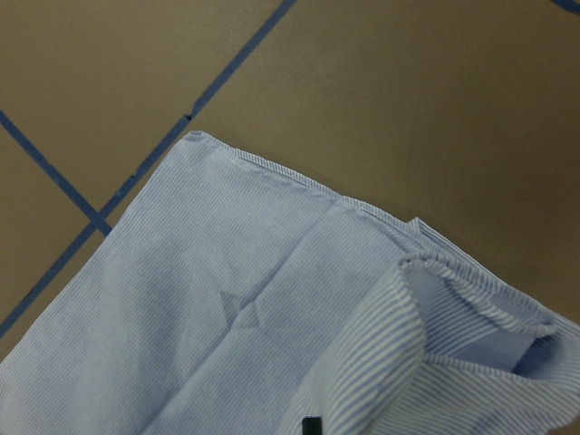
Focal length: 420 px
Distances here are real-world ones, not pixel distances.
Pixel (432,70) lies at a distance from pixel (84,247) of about 33.4 centimeters.
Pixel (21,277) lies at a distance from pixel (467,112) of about 41.3 centimeters.
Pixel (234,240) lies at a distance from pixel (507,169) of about 21.6 centimeters.
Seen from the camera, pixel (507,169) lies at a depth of 31.4 centimeters.
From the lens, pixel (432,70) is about 34.0 centimeters away.
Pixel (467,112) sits 32.8 centimeters from the camera.
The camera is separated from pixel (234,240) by 33.8 centimeters.
